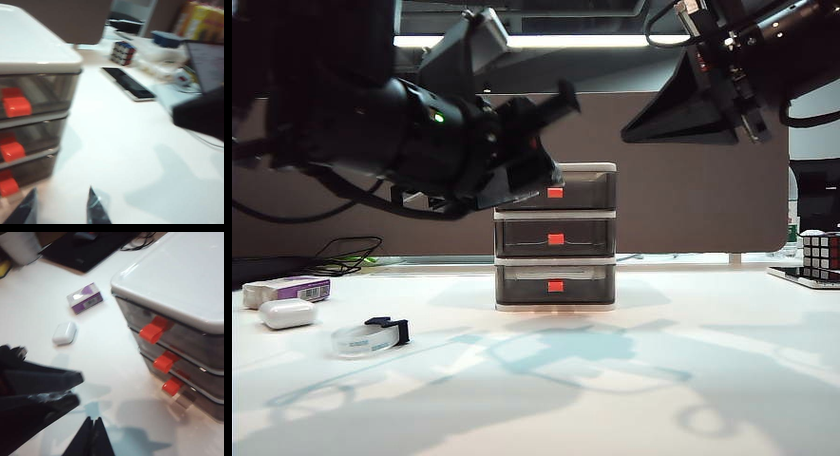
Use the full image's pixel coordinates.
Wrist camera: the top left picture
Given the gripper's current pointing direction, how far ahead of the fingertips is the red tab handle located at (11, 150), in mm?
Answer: Approximately 80 mm.
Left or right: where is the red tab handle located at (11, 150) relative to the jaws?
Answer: For the red tab handle located at (11, 150), it's left.
